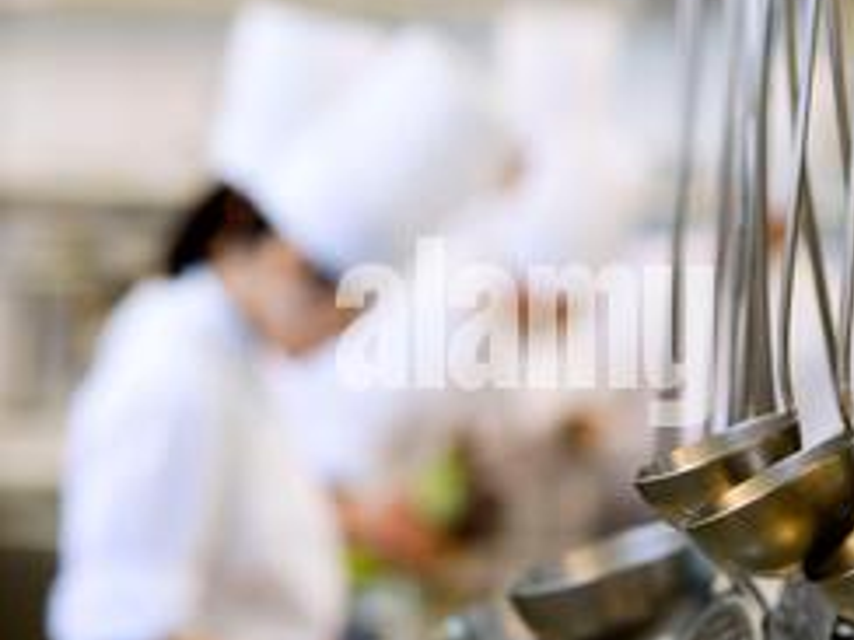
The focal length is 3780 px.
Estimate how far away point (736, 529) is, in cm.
215.3
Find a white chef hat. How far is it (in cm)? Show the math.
Pixel: (390, 159)
Endpoints: (295, 246), (477, 75)
Span in pixels = √((477 − 295)² + (246 − 75)²) = 250 px
Actual span ≈ 27.5 cm
Depth = focal length × actual span / span in pixels = 3780 × 27.5 / 250 = 415.8 cm
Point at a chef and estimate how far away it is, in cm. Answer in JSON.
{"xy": [225, 561], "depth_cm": 446.0}
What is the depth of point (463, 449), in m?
5.625
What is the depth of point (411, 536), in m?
5.288
